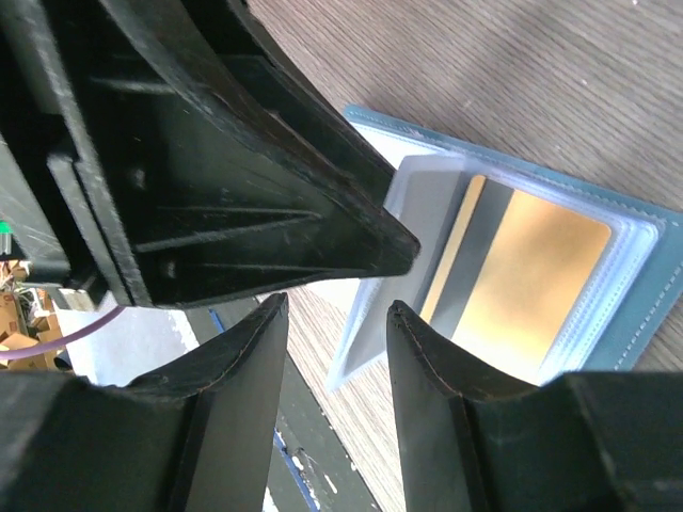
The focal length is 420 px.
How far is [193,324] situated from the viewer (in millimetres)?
379

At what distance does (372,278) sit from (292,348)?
0.520ft

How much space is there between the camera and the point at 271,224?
0.111m

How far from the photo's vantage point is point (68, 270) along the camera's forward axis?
0.338 feet

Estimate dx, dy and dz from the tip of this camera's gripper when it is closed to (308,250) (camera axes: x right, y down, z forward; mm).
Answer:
(-7, -20, -27)

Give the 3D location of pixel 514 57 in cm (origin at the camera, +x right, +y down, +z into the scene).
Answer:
(6.6, -7.7, 16.0)

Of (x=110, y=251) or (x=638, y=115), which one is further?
(x=638, y=115)

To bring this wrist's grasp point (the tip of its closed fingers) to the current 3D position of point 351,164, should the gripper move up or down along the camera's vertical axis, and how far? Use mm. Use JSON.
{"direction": "up", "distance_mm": 48}

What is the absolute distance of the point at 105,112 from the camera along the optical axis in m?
0.084

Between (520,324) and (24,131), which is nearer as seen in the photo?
(24,131)

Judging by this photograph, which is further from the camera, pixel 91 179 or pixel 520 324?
pixel 520 324

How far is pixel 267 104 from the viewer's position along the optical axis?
0.400 feet

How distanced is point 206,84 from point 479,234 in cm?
11.9

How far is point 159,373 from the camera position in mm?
79

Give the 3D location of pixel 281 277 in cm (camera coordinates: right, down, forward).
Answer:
(-1.8, 0.7, 12.5)

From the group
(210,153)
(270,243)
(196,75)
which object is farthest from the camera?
(270,243)

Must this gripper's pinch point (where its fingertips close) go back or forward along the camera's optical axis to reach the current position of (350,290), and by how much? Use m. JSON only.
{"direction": "forward", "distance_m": 0.088}

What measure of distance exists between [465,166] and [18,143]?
0.141 metres

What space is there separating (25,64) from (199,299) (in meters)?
0.066

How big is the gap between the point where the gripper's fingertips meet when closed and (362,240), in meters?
0.037

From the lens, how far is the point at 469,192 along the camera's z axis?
0.167 m

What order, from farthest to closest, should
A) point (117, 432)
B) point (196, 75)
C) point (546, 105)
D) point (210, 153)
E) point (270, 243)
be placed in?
1. point (546, 105)
2. point (270, 243)
3. point (210, 153)
4. point (196, 75)
5. point (117, 432)

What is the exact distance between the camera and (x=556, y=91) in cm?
15.1

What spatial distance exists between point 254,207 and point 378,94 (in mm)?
125

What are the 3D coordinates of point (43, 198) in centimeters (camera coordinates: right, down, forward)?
(-6.5, -1.2, 9.0)

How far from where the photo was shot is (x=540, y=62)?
6.05 inches

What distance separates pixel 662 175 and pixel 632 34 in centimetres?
4.7
